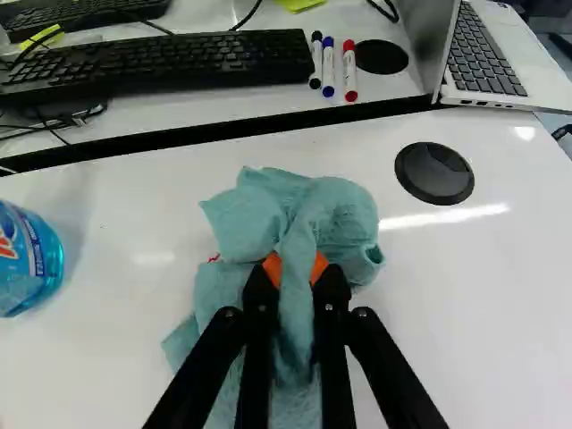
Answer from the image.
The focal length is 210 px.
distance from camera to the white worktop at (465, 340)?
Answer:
Around 18.3 cm
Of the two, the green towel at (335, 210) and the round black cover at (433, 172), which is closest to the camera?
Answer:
The green towel
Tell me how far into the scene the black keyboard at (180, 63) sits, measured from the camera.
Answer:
Around 28.3 cm
